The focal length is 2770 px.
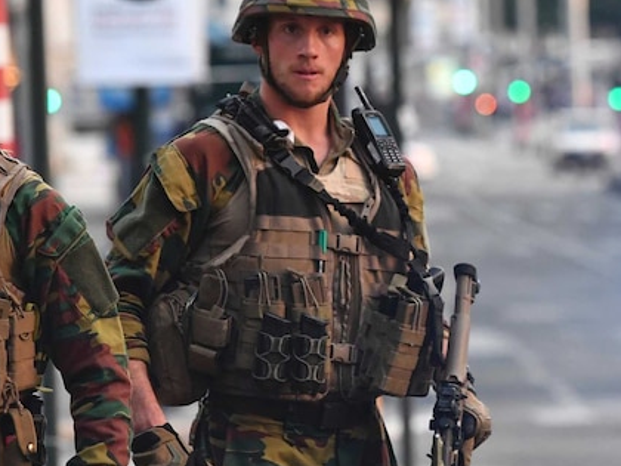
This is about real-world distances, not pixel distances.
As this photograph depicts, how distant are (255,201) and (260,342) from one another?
30 cm

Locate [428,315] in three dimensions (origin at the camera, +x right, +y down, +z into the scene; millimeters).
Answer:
(244, 172, 5744)

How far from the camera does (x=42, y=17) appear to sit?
12098 millimetres

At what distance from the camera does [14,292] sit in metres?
5.16

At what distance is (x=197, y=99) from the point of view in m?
31.5

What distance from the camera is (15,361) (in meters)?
5.14

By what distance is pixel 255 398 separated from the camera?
5695mm

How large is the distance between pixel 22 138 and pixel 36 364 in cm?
1972

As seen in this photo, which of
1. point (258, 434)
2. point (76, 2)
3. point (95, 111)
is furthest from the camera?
point (95, 111)

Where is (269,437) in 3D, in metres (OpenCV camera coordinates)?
(-0.08, 0.42, 5.65)

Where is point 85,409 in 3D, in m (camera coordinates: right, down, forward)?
(-0.42, 0.33, 5.20)

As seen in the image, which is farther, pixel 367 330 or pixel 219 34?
pixel 219 34

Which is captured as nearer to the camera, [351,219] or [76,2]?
[351,219]

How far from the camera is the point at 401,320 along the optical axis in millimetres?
5712

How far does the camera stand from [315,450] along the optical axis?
5.65m

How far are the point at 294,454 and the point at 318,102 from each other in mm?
740

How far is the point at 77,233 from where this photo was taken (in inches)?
204

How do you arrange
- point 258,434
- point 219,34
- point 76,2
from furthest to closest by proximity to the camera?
point 219,34
point 76,2
point 258,434

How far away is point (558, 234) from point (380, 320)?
62.3 metres

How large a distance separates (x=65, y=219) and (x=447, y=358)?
101 centimetres

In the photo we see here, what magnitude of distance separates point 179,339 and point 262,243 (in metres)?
0.26

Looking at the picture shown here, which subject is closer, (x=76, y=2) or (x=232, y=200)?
(x=232, y=200)

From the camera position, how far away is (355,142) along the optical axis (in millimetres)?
5884
